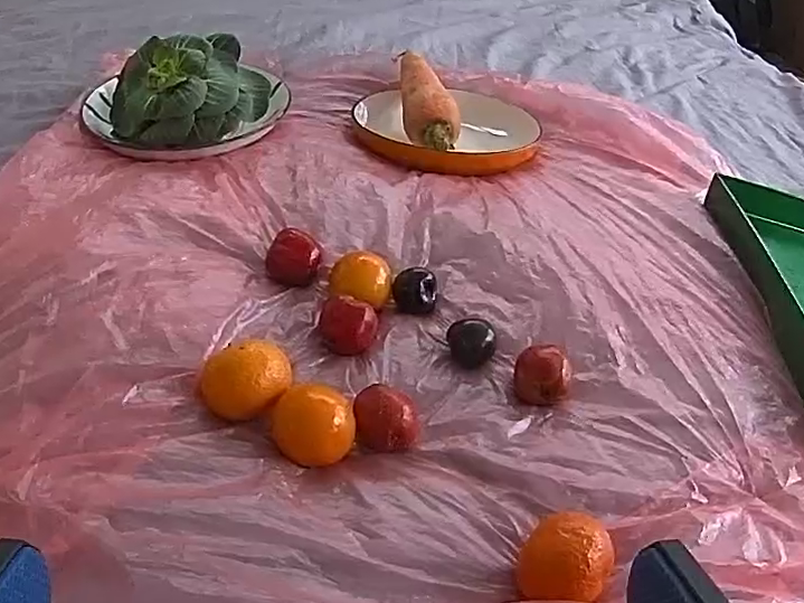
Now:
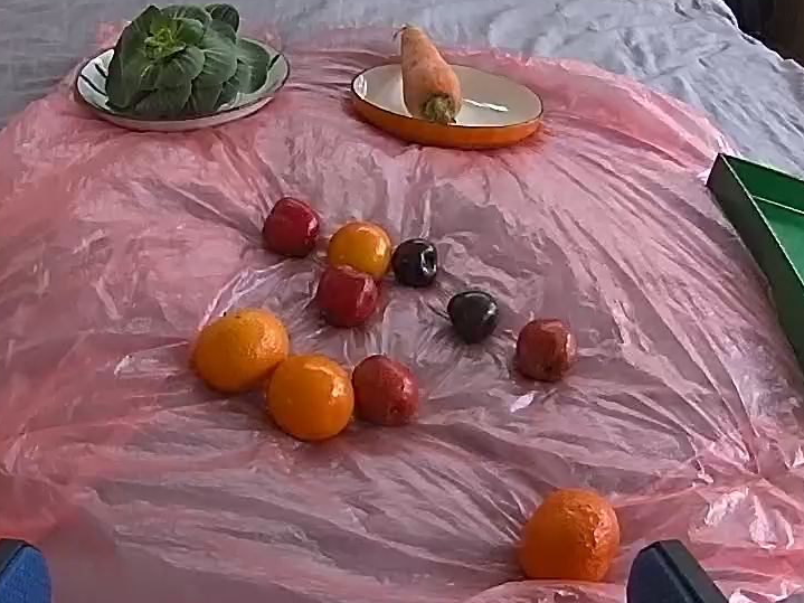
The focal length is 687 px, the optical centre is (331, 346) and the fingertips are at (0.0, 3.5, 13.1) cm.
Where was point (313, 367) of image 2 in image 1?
[316, 395]
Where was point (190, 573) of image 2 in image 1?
[198, 596]
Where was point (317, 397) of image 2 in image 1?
[319, 425]
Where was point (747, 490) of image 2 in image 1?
[740, 509]
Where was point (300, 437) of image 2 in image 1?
[303, 464]
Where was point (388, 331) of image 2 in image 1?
[389, 359]
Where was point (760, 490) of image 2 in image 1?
[754, 509]
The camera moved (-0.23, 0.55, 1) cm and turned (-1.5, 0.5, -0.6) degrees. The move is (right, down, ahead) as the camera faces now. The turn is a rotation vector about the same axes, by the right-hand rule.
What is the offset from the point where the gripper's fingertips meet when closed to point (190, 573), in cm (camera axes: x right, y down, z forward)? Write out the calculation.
Match in image 1: (198, 596)
Lens distortion: too large to triangulate
Depth ≈ 23.7 cm
Right of the camera ≈ -5.1 cm
Down from the camera ≈ 8.3 cm
From the fingertips = (right, down, depth) − fingertips = (-5.1, 8.3, 23.7) − (0.0, 3.5, 13.1) = (-5.1, 4.8, 10.6) cm
Would the fingertips close on that exact spot? no
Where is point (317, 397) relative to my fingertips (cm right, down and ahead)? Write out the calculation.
Match in image 1: (319, 425)
Lens distortion: small
Corrected for the turn = (319, 425) rotated by (1.5, -0.5, 0.6) degrees = (312, 407)
Parallax in y = 407 − 397 = 10 px
Pixels from centre = 407 − 346 = 61 px
Depth = (focal length × move down − pixels from centre × move ahead) ÷ parallax = (687 × 0.55 − 61 × 1) ÷ 10 = (377.85 − 61) ÷ 10 = 316.85 ÷ 10 = 31.7 cm
Right of the camera = (x − centre x) × depth ÷ focal length = (317 − 331) × 31.7 ÷ 687 = -0.6 cm
Down from the camera = (y − centre y) × depth ÷ focal length = (397 − 346) × 31.7 ÷ 687 = 2.4 cm
From the fingertips = (right, down, depth) − fingertips = (-0.6, 2.4, 31.7) − (0.0, 3.5, 13.1) = (-0.6, -1.1, 18.6) cm
Would the fingertips close on that exact spot? no
